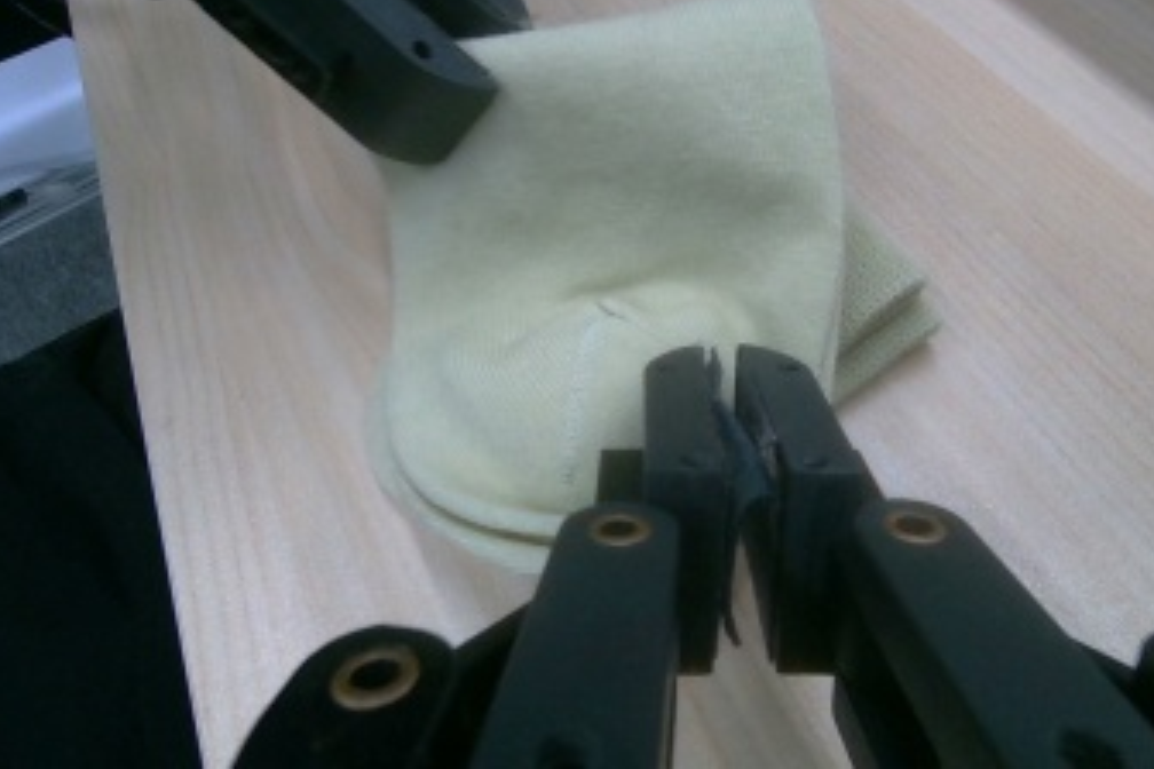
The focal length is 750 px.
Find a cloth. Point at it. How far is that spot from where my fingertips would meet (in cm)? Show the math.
Where the fingertips would meet: pixel (710, 400), depth ≈ 11.2 cm
Cloth: pixel (623, 228), depth ≈ 10.1 cm
Ahead = object depth - fingertip depth = 10.1 - 11.2 = -1.1 cm
Right of the fingertips ≈ -1.3 cm
Down from the fingertips ≈ -2.4 cm
Straight-line distance = √(ahead² + right² + down²) = √((-1.1)² + (-1.3)² + (-2.4)²) = 2.9 cm
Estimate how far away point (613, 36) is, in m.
0.100
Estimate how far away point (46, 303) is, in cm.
125.8
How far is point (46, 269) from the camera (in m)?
1.295
